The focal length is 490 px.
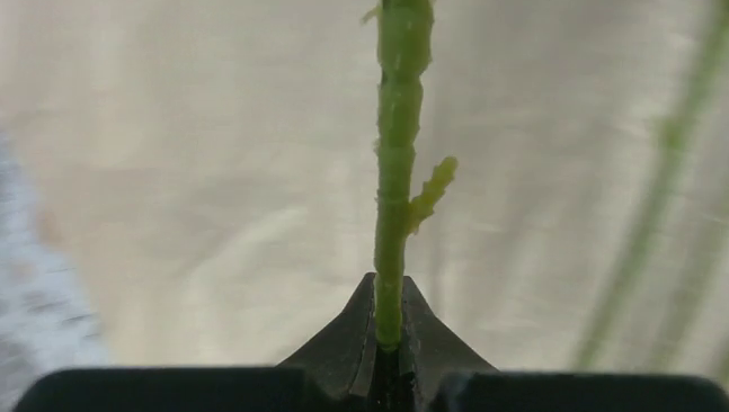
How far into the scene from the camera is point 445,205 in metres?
0.208

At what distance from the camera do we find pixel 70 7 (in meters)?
0.272

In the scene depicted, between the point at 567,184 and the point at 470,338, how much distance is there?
0.260ft

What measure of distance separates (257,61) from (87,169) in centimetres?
12.9

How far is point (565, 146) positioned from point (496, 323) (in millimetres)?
80

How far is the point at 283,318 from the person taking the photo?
0.812ft

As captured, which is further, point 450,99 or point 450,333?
point 450,99

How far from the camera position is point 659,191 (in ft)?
0.581

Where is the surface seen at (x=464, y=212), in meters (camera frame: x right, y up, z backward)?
(0.043, -0.003, -0.206)

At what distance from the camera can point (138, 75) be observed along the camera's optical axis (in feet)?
0.857

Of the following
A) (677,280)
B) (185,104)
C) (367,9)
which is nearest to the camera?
(677,280)

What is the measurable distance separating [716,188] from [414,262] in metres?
0.121

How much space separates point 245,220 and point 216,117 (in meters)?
0.052

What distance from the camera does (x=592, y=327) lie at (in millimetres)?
193

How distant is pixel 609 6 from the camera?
0.175m

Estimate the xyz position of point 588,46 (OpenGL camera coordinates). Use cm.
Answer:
(8.4, 6.0, -17.9)

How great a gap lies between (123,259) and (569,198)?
0.790 feet

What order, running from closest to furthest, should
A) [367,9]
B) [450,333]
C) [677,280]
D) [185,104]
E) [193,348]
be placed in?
[450,333]
[677,280]
[367,9]
[185,104]
[193,348]

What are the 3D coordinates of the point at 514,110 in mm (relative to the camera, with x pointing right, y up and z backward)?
(60, 38, -192)

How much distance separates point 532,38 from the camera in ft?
0.611

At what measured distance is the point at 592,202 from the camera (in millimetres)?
186

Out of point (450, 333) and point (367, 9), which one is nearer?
point (450, 333)
